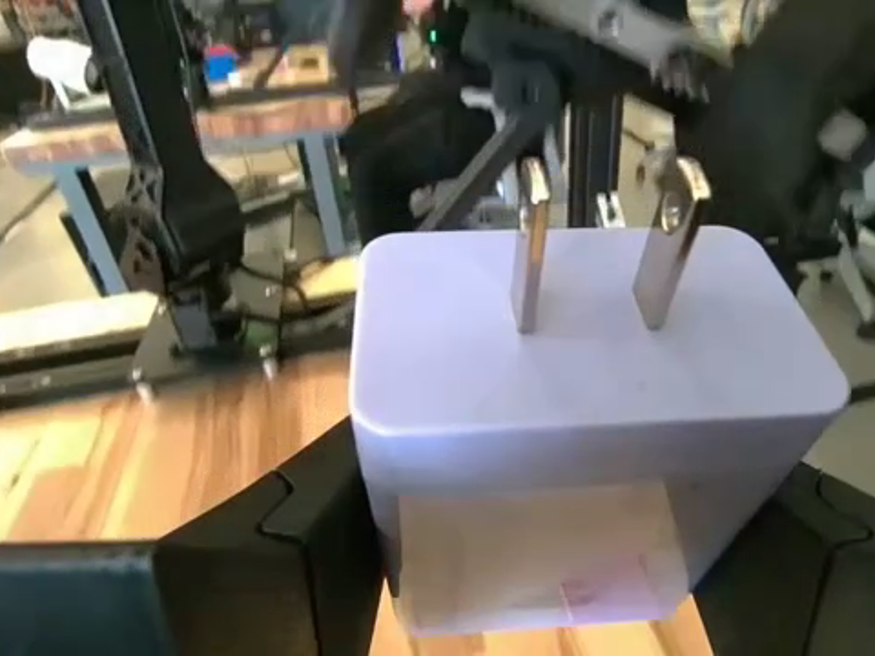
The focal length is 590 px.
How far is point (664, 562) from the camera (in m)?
0.077
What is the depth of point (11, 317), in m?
0.669
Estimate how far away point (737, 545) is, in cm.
7.7
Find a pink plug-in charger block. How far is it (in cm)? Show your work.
Pixel: (578, 447)
Edges: (356, 437), (833, 415)
Size in pixels = sqrt((833 - 356)**2 + (437 - 415)**2) = 478 px
Real size ~ 4.4 cm
Depth = focal length * real size / size in pixels = 590 * 4.4 / 478 = 5.4 cm
